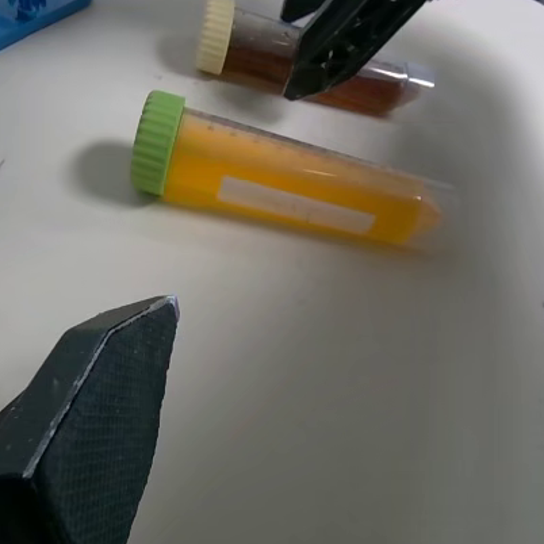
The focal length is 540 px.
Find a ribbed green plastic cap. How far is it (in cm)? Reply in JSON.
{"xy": [163, 107], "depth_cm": 17.5}
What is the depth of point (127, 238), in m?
0.172
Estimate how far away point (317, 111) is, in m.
0.261
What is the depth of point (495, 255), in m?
0.226
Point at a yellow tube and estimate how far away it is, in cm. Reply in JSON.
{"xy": [223, 165], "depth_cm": 18.0}
